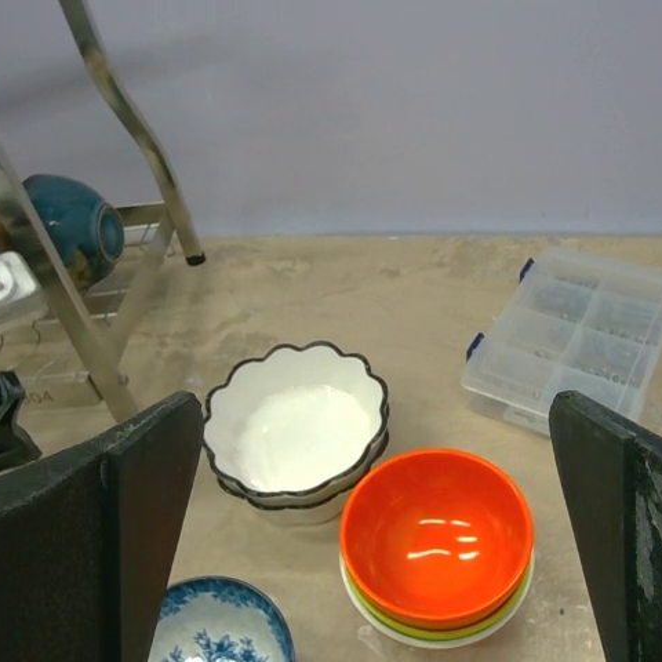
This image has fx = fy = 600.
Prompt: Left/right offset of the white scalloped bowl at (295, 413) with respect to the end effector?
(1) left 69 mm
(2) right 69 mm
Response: (1)

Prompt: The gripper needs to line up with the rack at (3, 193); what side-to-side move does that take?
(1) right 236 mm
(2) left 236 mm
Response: (2)

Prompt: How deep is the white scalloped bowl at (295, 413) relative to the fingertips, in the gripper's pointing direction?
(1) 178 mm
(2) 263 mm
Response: (1)

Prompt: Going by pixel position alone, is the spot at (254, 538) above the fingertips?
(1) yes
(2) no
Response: (2)

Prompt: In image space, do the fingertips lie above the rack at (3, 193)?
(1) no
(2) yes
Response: (1)

